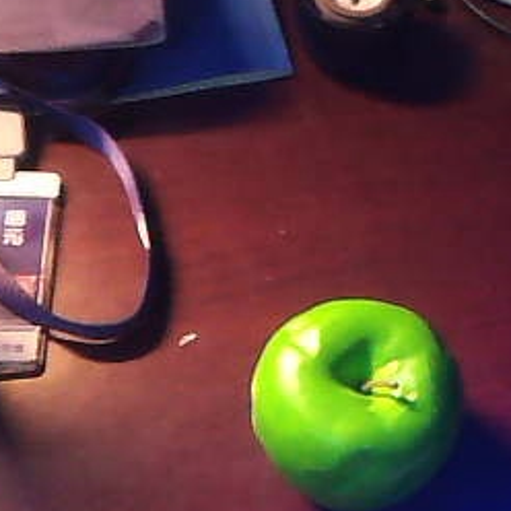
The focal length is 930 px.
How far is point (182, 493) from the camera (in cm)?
38.4
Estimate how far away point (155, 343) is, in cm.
41.8
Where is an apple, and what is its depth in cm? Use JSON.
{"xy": [355, 402], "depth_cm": 33.2}
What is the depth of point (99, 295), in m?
0.429
